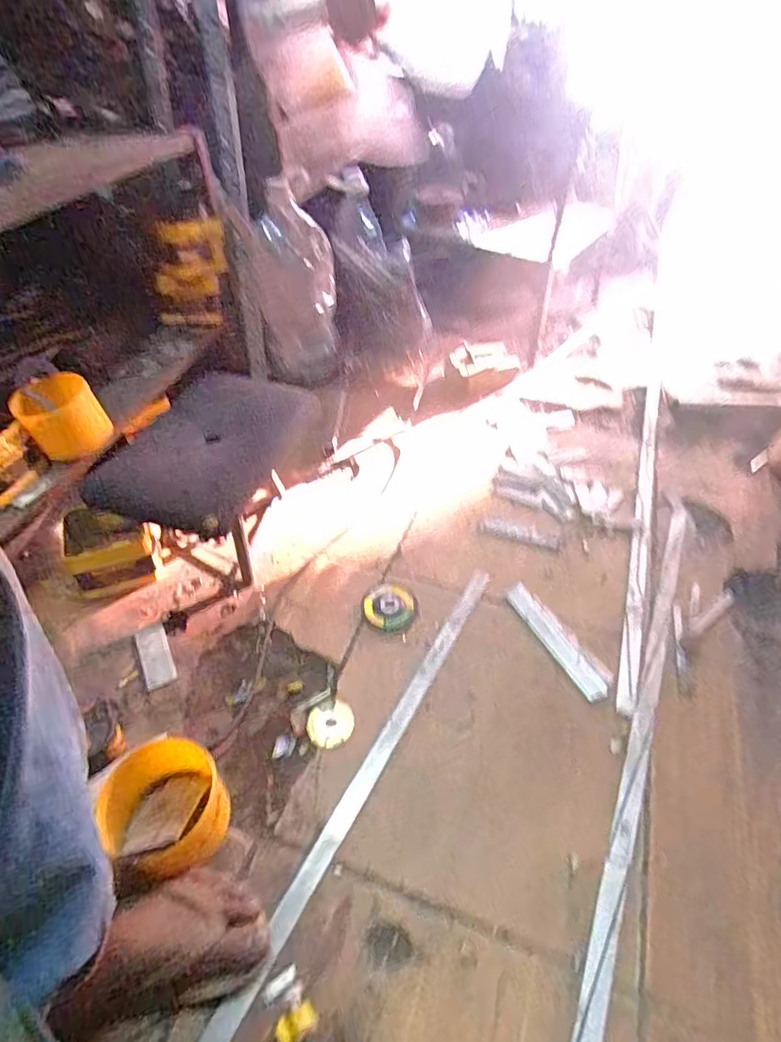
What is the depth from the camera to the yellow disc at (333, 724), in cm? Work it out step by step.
Edges: (328, 699), (328, 750)
Actual span across the view ≈ 6.6 cm
Span in the image = 750 - 699 = 51 px
Focal length ≈ 540 px
Depth = focal length × actual span / span in the image = 540 × 6.6 / 51 = 69.9 cm
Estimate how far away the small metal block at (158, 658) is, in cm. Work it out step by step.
Edges: (146, 628), (163, 687)
Actual span across the view ≈ 8.7 cm
Span in the image = √((163 - 146)² + (687 - 628)²) = 61 px
Depth = focal length × actual span / span in the image = 540 × 8.7 / 61 = 77.0 cm
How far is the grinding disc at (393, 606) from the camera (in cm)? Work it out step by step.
Edges: (361, 609), (417, 609)
Actual span across the view ≈ 8.3 cm
Span in the image = 417 - 361 = 56 px
Depth = focal length × actual span / span in the image = 540 × 8.3 / 56 = 80.0 cm
